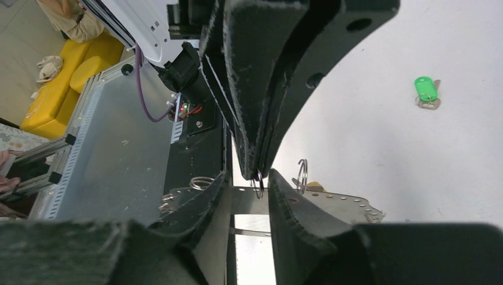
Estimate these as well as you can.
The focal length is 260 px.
What's the forward offset of the green key at (423, 83) from the fingertips along the tool axis? Give it in millimetres.
226 mm.
Operator question: is the green key at (423, 83) to the gripper's left in this view? (Y/N)
N.
